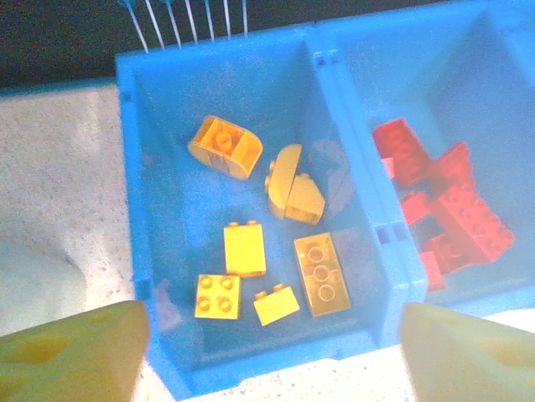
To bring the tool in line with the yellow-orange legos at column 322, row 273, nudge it right.
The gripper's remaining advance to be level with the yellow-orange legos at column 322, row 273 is 15cm.
